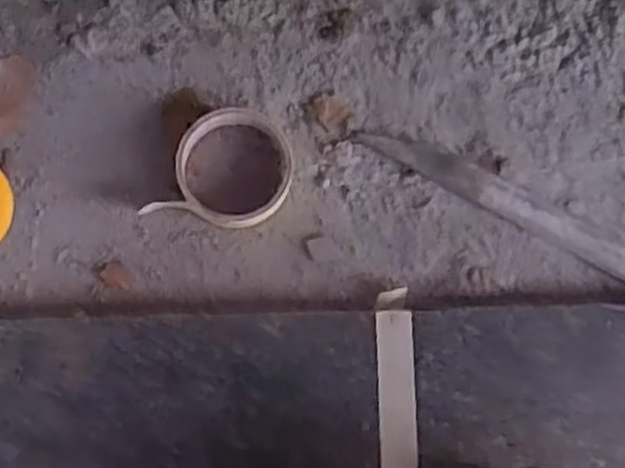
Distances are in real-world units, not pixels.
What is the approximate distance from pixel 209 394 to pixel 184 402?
18 mm

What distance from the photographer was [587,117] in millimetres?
637

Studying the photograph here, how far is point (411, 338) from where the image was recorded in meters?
0.572

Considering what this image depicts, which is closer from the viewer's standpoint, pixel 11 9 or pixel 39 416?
pixel 39 416

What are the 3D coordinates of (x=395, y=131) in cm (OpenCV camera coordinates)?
(6.1, -7.7, 61.9)

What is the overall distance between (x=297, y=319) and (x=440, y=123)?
0.187m

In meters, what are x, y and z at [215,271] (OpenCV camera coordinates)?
(-0.072, 0.028, 0.593)

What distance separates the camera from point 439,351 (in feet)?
1.881

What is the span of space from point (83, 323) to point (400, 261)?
0.770 feet

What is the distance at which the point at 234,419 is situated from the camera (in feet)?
1.826

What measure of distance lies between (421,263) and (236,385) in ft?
0.534

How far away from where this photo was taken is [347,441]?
557 mm

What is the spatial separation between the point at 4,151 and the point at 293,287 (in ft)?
0.792

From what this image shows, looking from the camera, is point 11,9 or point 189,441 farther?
point 11,9

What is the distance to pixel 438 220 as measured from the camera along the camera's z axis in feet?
2.016

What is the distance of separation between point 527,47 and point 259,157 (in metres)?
0.221

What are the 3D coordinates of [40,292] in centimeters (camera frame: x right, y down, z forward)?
(-20.2, 4.3, 58.3)

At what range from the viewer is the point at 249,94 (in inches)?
24.40

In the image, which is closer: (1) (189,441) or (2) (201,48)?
(1) (189,441)

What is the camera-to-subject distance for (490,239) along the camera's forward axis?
611 millimetres

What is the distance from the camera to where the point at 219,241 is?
0.597 meters
